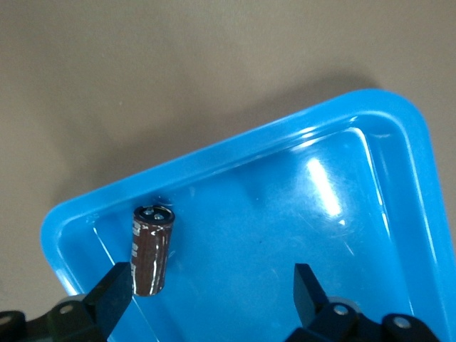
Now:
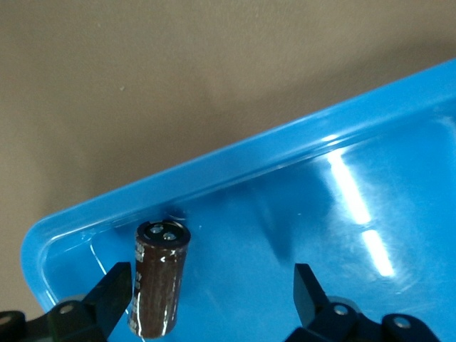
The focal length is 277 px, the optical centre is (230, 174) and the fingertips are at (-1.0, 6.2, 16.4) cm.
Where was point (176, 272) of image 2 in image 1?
[164, 244]
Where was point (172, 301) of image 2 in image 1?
[162, 266]
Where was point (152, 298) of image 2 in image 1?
[146, 263]
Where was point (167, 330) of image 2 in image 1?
[157, 290]
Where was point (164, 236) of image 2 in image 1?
[154, 217]
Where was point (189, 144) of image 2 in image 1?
[173, 146]
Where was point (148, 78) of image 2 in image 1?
[141, 95]
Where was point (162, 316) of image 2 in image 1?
[153, 278]
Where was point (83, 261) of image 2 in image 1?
[88, 239]
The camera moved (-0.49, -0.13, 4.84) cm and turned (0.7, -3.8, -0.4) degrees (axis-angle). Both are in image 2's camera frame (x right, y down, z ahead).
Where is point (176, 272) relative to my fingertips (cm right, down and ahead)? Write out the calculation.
In image 1: (164, 244)
Lens distortion: small
Without the rotation = (164, 244) rotated by (-0.7, 3.8, 0.4) degrees = (182, 246)
Parallax in y = 246 - 272 = -26 px
Pixels from centre = 246 - 174 = 72 px
Depth = (focal length * move down - pixels from centre * move ahead) / parallax = (277 * (-0.13) - 72 * 4.84) / (-26) = (-36.01 - 348.48) / (-26) = -384.49 / (-26) = 14.8 cm
Right of the camera = (x - centre x) * depth / focal length = (176 - 230) * 14.8 / 277 = -2.9 cm
Down from the camera = (y - centre y) * depth / focal length = (272 - 174) * 14.8 / 277 = 5.2 cm
Offset = (right, down, depth) - fingertips = (-2.9, 5.2, 14.8) - (-1.0, 6.2, 16.4) = (-1.9, -1.0, -1.6) cm
Between the fingers? maybe
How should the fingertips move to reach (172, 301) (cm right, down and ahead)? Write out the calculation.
In image 1: (162, 266)
Lens distortion: small
Without the rotation = (162, 266) rotated by (-0.7, 3.8, 0.4) degrees = (180, 268)
Parallax in y = 268 - 301 = -33 px
Pixels from centre = 268 - 174 = 94 px
Depth = (focal length * move down - pixels from centre * move ahead) / parallax = (277 * (-0.13) - 94 * 4.84) / (-33) = (-36.01 - 454.96) / (-33) = -490.97 / (-33) = 14.9 cm
Right of the camera = (x - centre x) * depth / focal length = (172 - 230) * 14.9 / 277 = -3.1 cm
Down from the camera = (y - centre y) * depth / focal length = (301 - 174) * 14.9 / 277 = 6.8 cm
Offset = (right, down, depth) - fingertips = (-3.1, 6.8, 14.9) - (-1.0, 6.2, 16.4) = (-2.1, 0.6, -1.5) cm
Between the fingers? maybe
